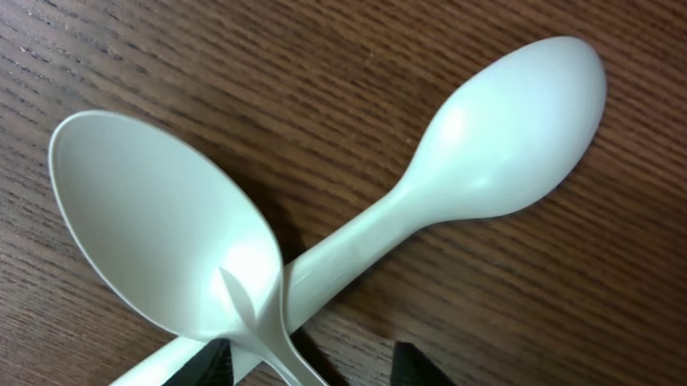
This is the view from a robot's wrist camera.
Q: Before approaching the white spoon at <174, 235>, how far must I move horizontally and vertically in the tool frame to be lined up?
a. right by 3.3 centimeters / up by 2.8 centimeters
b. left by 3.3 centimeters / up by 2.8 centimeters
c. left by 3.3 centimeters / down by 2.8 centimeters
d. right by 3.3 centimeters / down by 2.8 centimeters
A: b
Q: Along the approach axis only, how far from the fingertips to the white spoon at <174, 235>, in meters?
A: 0.011 meters
